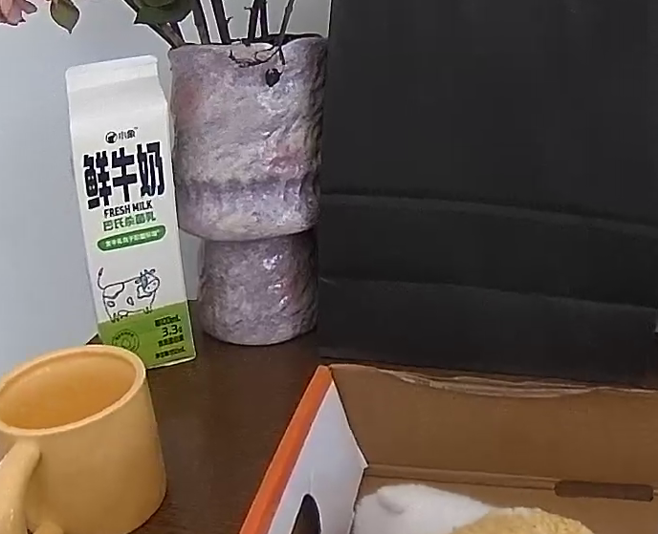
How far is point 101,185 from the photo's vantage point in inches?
19.30

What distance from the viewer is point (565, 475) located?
0.375m

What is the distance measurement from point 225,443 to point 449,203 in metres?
0.224

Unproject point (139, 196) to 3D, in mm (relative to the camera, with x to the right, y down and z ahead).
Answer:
(-138, -54, 503)

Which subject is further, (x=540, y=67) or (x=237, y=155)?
(x=237, y=155)

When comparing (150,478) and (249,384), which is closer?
(150,478)

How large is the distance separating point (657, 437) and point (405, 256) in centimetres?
22.9

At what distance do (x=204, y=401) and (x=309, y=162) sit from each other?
18.8cm

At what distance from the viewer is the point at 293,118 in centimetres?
51.6

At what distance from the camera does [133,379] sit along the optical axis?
1.275 ft

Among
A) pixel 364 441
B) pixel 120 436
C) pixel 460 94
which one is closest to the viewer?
pixel 120 436

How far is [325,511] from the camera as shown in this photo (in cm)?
33.1

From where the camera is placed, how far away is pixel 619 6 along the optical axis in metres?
0.424

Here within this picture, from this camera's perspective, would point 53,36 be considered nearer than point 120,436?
No

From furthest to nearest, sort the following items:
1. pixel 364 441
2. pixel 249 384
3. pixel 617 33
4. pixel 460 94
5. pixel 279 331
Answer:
pixel 279 331
pixel 249 384
pixel 460 94
pixel 617 33
pixel 364 441

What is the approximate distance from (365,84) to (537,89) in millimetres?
117

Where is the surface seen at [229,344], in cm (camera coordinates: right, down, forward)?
(-8.2, 6.1, 58.0)

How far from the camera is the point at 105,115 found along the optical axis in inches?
18.97

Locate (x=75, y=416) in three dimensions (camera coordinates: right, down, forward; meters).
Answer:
(-0.155, 0.081, 0.405)

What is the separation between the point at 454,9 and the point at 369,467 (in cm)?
30.5

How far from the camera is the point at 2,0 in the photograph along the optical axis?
411mm

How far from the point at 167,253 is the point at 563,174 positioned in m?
0.287

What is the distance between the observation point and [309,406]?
34.6 centimetres
